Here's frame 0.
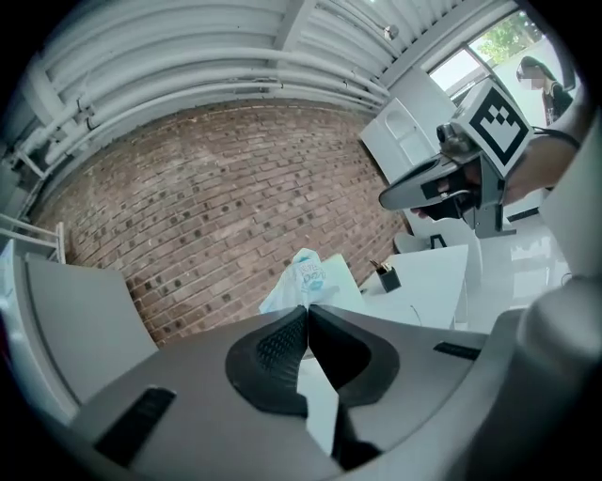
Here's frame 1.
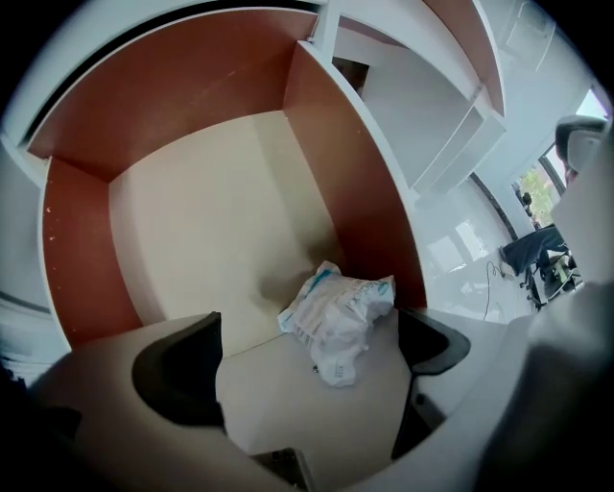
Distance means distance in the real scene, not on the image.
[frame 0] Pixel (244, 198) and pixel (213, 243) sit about 0.296 metres from each other.
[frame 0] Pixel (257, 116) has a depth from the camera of 0.901 metres.
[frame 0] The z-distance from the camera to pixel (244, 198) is 0.750 metres.
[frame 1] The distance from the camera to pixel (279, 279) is 0.150 metres.
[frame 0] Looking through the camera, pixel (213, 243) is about 0.642 metres away.
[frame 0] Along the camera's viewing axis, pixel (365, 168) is 1.283 metres out.
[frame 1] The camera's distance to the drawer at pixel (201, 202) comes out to 0.132 metres.
